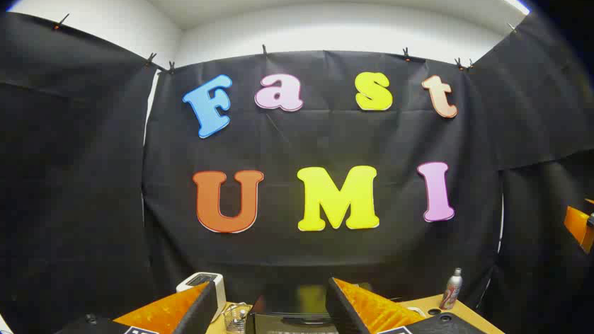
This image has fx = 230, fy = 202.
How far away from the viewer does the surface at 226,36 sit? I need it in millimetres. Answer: Roughly 1176 millimetres.
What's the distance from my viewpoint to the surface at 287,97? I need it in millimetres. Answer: Roughly 957 millimetres.
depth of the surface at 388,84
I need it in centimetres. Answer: Roughly 96.0 centimetres.
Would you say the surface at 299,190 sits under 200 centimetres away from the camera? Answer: Yes.
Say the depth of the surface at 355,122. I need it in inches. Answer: Roughly 36.4 inches.
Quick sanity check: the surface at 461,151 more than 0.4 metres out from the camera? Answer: Yes.
